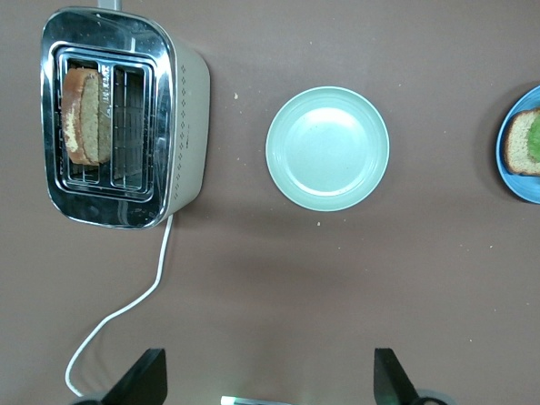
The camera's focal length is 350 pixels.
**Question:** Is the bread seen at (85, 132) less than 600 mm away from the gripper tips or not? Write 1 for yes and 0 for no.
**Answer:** 1

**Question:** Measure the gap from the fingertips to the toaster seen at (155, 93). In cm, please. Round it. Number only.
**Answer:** 35

